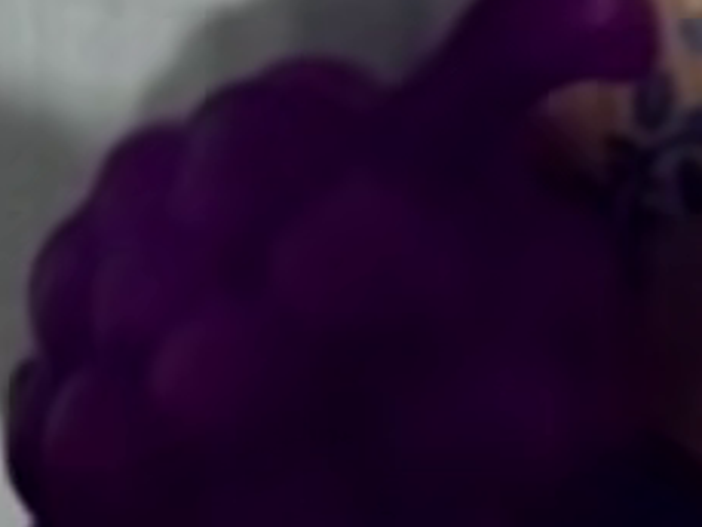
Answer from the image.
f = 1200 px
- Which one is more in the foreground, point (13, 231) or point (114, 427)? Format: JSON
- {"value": "point (114, 427)"}
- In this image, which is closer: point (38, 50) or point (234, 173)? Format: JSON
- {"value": "point (234, 173)"}
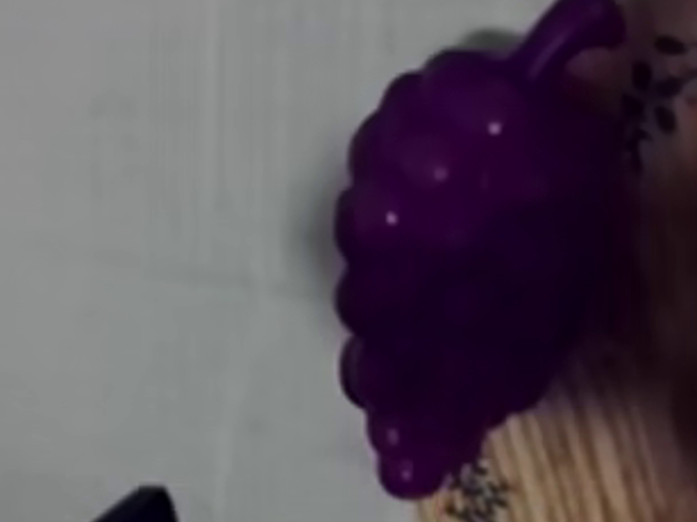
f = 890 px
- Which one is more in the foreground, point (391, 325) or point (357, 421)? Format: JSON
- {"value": "point (391, 325)"}
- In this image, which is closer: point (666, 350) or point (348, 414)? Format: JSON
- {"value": "point (666, 350)"}
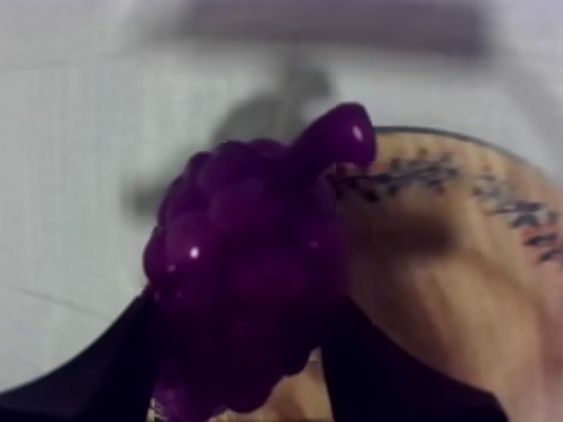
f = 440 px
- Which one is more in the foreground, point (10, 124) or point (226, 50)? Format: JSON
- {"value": "point (226, 50)"}
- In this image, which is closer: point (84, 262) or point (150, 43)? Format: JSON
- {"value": "point (150, 43)"}
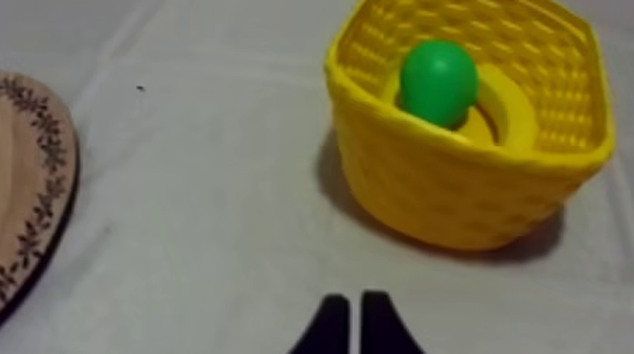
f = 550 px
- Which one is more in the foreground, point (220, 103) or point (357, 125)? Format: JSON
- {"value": "point (357, 125)"}
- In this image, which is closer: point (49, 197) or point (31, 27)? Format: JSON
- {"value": "point (49, 197)"}
